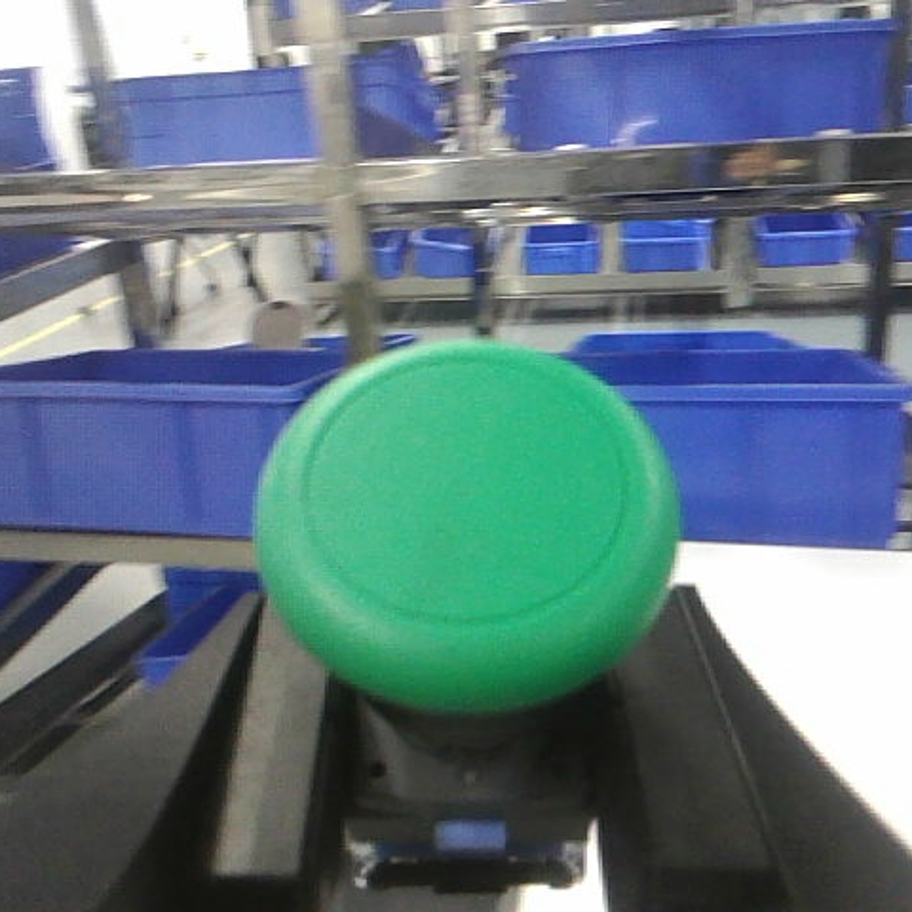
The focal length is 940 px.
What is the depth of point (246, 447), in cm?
101.1
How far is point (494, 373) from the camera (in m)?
0.090
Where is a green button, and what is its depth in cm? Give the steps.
Pixel: (466, 523)
Edges: (257, 527), (677, 527)
Apparent size = 677 - 257 = 420 px
True size: about 3.7 cm
Distance = focal length * true size / apparent size = 940 * 3.7 / 420 = 8.3 cm
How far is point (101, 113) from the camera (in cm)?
158.7
